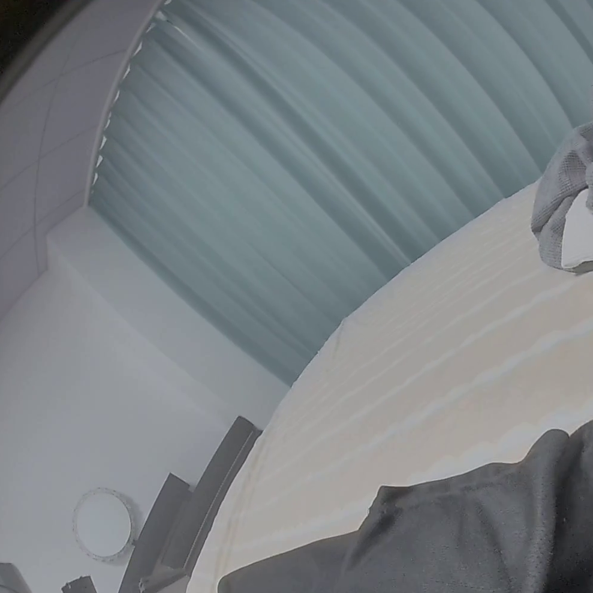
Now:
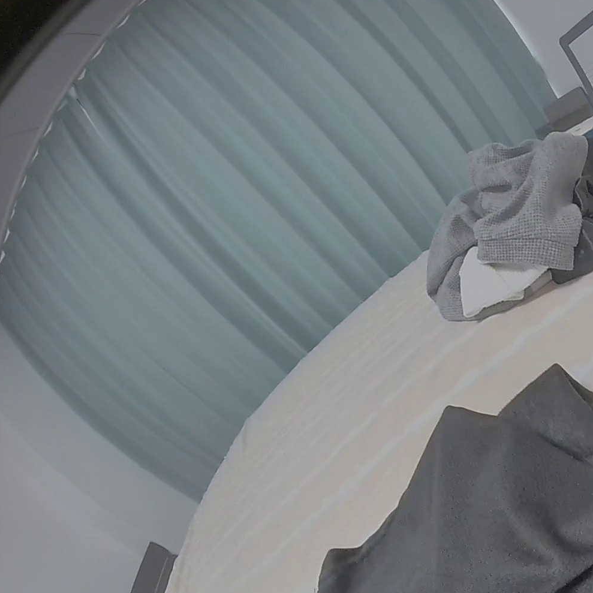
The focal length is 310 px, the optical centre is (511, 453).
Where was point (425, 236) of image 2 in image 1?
[545, 161]
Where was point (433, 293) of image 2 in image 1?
[537, 231]
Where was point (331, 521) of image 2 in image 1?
[391, 451]
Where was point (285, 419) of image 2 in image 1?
[376, 330]
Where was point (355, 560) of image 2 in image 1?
[401, 506]
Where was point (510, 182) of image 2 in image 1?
out of view
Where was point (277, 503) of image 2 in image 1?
[351, 415]
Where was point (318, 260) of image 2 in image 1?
[431, 171]
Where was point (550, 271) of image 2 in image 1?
out of view
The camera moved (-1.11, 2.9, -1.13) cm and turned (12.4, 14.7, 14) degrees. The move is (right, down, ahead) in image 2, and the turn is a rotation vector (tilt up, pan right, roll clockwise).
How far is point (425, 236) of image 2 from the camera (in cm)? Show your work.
Match in image 1: (545, 161)
Lens distortion: too large to triangulate
Estimated depth ≈ 118.6 cm
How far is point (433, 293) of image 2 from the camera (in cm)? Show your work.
Match in image 1: (537, 231)
Lens distortion: too large to triangulate
Estimated depth ≈ 38.1 cm
